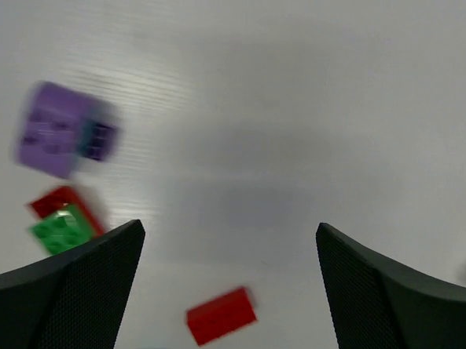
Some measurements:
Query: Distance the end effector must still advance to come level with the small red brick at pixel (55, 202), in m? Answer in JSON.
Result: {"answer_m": 0.063}
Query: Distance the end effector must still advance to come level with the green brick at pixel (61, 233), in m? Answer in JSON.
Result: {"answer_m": 0.043}
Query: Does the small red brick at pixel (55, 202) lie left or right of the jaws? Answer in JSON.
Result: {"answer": "left"}
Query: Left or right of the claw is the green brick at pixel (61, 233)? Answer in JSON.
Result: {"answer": "left"}
